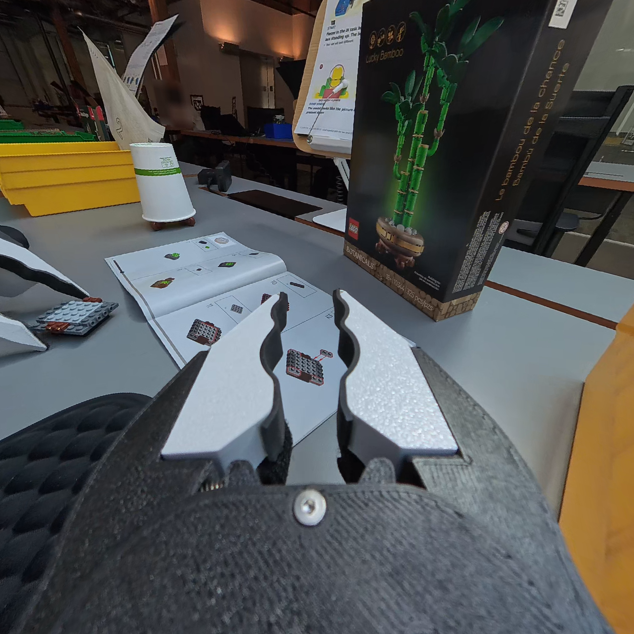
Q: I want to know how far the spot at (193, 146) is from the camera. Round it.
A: 3.05 m
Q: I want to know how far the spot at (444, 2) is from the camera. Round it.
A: 0.20 m
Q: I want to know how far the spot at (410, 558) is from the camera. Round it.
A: 0.04 m
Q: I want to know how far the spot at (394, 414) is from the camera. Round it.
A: 0.07 m
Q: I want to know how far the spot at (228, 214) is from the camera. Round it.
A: 0.57 m
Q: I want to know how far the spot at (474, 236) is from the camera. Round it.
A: 0.24 m
